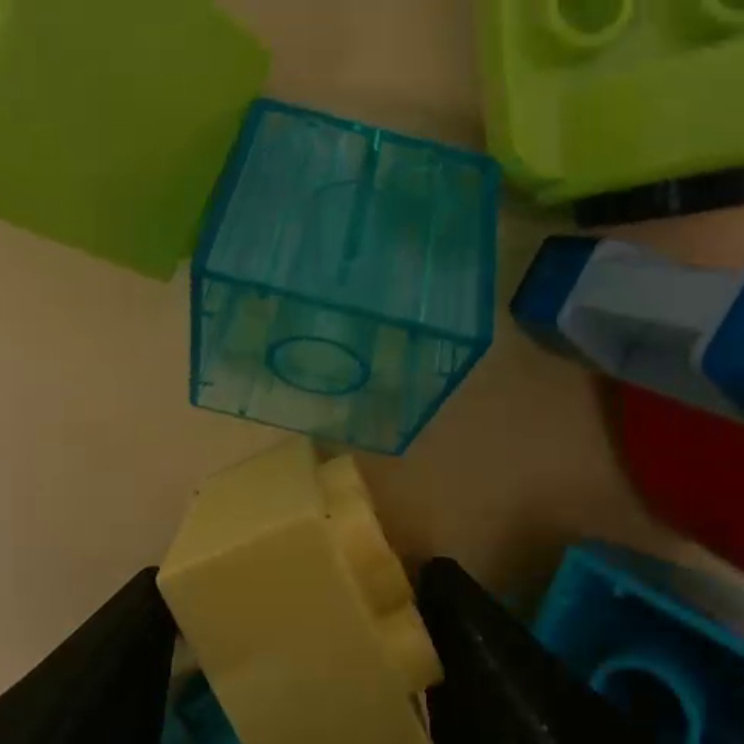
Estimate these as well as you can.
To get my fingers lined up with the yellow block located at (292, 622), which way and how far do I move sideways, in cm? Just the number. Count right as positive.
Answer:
-0.1
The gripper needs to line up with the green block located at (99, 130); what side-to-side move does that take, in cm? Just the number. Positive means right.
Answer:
-2.2
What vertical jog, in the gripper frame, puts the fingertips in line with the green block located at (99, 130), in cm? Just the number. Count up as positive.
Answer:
+6.8
